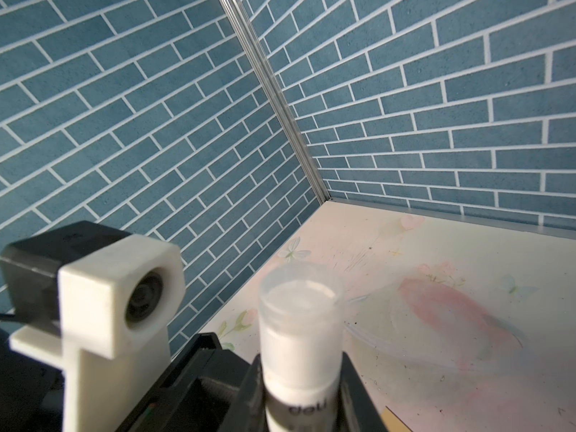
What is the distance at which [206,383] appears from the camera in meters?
0.121

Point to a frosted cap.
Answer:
[300, 299]

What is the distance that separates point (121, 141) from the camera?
553 millimetres

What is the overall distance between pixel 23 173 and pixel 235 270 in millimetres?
481

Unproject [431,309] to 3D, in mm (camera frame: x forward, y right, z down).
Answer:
(382, 236, 143)

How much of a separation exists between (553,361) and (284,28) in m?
0.714

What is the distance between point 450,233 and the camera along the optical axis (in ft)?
1.550

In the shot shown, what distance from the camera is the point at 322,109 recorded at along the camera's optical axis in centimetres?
63.9

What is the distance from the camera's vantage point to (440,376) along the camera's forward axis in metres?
0.311

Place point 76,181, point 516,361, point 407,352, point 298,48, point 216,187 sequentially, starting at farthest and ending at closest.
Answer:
point 216,187 > point 298,48 > point 76,181 > point 407,352 > point 516,361

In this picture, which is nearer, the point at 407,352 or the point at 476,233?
the point at 407,352

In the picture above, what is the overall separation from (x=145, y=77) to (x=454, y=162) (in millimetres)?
669

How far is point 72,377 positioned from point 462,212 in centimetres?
63.2

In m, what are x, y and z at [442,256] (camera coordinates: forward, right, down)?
(0.442, 0.292, 0.072)

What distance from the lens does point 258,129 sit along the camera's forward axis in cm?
72.1

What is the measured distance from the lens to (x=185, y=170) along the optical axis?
0.629 meters

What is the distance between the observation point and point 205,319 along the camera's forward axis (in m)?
0.703

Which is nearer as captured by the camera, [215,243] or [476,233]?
[476,233]
